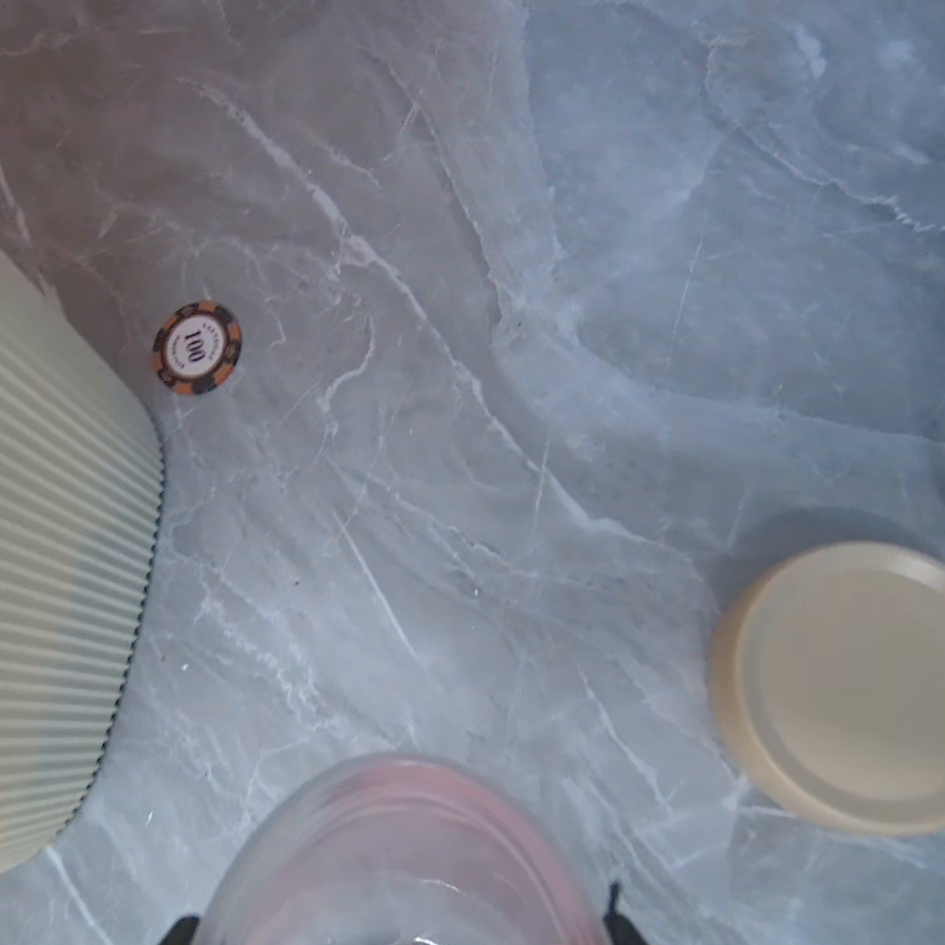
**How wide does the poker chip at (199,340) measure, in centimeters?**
4.0 centimeters

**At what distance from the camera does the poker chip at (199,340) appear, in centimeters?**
29.2 centimeters

